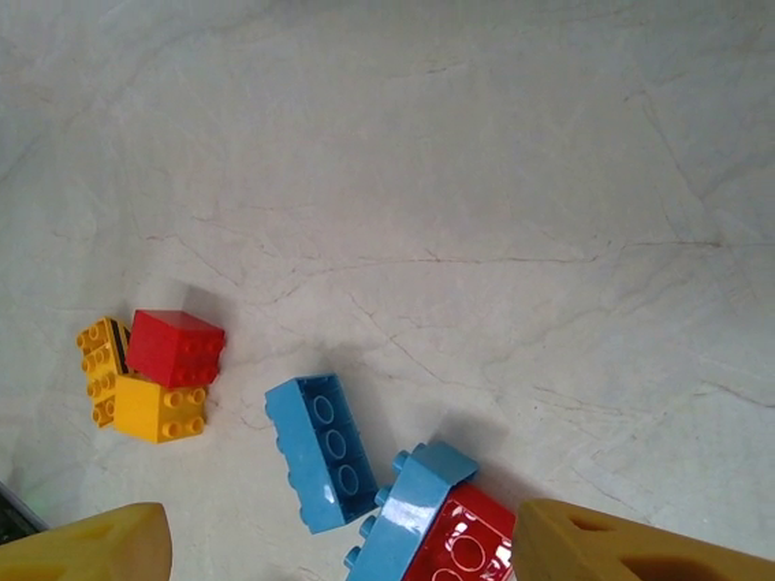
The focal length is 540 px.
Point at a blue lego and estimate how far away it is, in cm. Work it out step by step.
Pixel: (332, 480)
Opposite edges: (297, 377), (346, 523)
Size in the image = √((346 − 297)² + (523 − 377)²) = 154 px
Actual size ≈ 6.3 cm
Depth = focal length × actual size / size in the image = 540 × 6.3 / 154 = 22.1 cm
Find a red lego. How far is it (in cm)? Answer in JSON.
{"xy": [457, 573], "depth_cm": 19.9}
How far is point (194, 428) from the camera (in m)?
0.298
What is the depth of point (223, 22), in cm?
29.6
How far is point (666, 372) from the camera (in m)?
0.180
